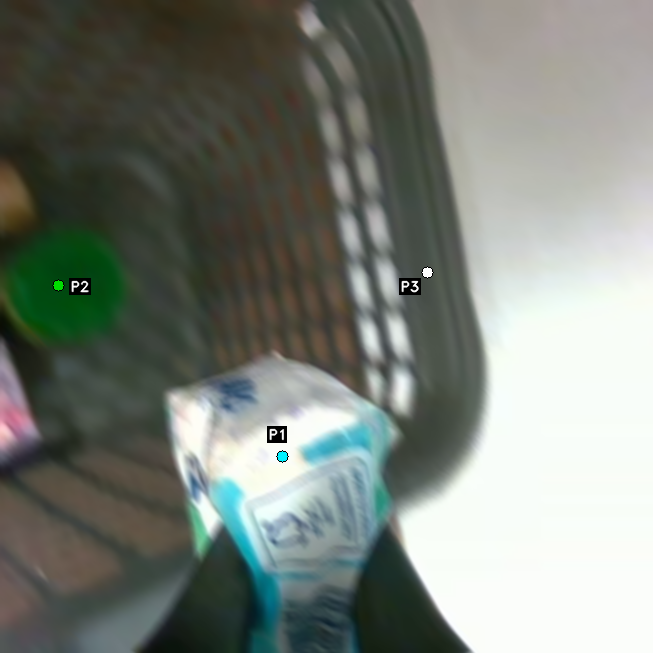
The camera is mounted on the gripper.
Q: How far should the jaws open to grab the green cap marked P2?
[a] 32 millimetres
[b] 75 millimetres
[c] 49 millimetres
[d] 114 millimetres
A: b
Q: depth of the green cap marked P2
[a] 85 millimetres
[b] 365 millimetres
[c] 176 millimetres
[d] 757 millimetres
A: b
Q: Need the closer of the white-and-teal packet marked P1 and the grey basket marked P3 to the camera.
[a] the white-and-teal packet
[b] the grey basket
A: a
